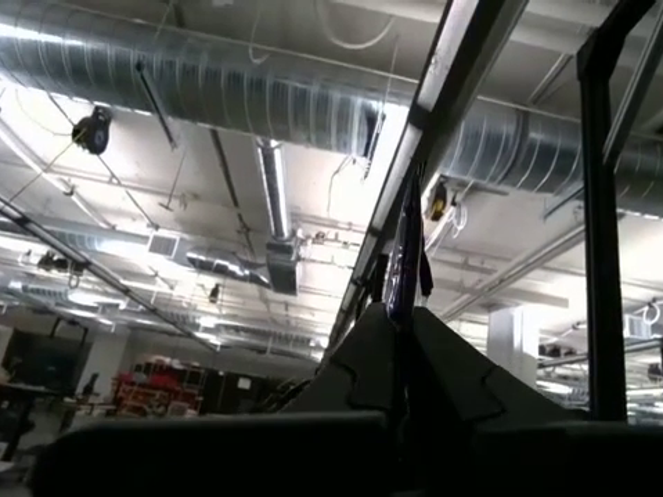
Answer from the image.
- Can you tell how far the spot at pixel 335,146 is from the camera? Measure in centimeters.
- roughly 246.8 centimeters
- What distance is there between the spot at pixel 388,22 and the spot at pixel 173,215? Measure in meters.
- roughly 3.162 meters
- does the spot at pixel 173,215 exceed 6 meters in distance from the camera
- nope
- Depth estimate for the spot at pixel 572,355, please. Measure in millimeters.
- roughly 4736 millimeters
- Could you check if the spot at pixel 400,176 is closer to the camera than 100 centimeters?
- nope
